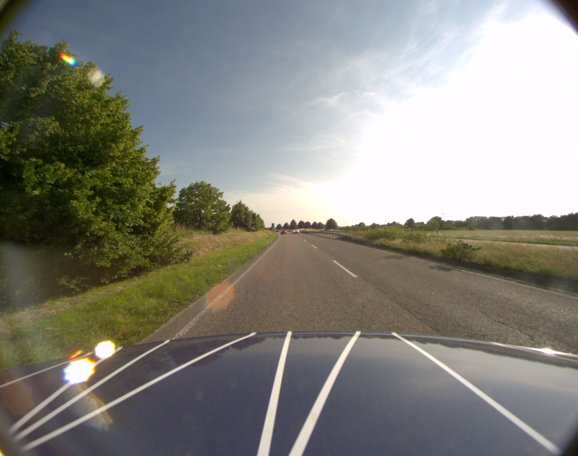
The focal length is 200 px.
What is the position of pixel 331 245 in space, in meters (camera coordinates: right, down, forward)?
(3.77, 1.40, 18.54)

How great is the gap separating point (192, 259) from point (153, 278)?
235 cm

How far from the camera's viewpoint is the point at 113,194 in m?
6.34

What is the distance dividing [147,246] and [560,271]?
45.7 ft

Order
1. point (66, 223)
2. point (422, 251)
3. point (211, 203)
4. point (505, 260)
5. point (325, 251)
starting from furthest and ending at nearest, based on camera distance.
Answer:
1. point (211, 203)
2. point (325, 251)
3. point (422, 251)
4. point (505, 260)
5. point (66, 223)

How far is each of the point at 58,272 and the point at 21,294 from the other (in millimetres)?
923

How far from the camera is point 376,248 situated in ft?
47.8

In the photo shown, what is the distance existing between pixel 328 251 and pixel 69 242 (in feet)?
40.1

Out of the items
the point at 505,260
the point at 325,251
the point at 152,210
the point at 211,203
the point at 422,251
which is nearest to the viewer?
the point at 505,260

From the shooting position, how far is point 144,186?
293 inches

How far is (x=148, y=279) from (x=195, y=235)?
31.5ft

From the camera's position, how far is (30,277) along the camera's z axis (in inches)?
199

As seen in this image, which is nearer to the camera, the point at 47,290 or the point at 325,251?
the point at 47,290

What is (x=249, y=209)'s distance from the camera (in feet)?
124

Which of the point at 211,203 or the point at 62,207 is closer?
the point at 62,207

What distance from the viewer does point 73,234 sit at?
5308 millimetres

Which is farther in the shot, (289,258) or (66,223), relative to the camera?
(289,258)

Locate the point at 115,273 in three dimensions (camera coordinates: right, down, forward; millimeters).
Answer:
(-5303, 1328, 6161)

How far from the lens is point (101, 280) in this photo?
5.86m

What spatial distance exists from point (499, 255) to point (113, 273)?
1283cm

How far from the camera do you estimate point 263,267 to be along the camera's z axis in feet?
29.6

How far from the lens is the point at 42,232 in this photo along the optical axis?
5.81 metres

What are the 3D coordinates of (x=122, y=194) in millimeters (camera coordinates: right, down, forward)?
(-5371, -1149, 6485)
